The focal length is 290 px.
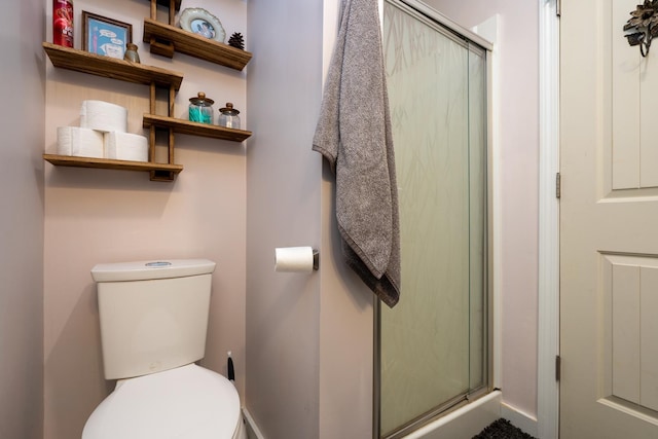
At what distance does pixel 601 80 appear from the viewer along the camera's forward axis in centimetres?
105

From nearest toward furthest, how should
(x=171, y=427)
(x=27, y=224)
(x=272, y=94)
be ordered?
(x=171, y=427) → (x=27, y=224) → (x=272, y=94)

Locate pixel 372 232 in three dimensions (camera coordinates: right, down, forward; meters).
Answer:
(0.12, 0.04, 0.78)

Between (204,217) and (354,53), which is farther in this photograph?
(204,217)

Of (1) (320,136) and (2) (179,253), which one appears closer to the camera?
(1) (320,136)

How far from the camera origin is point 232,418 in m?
0.75

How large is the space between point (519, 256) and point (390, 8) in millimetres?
1122

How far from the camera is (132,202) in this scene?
1.16 metres

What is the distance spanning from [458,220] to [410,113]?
50 cm

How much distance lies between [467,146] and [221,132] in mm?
1070

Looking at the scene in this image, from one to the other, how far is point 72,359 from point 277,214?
92 cm

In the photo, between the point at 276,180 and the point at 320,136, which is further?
the point at 276,180

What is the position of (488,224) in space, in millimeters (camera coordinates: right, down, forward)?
(740, 24, 1351)

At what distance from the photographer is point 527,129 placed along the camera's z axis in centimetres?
126

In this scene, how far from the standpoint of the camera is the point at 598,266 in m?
1.07

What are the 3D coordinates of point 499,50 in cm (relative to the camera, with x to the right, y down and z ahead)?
(79, -78, 135)

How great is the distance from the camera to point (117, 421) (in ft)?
2.36

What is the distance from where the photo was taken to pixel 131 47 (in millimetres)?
1048

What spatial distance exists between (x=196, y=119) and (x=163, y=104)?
6.1 inches

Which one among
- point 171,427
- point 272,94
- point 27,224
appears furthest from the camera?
point 272,94

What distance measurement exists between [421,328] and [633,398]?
72 cm

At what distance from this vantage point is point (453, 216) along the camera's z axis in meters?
1.24

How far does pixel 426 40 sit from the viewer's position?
1.12 m
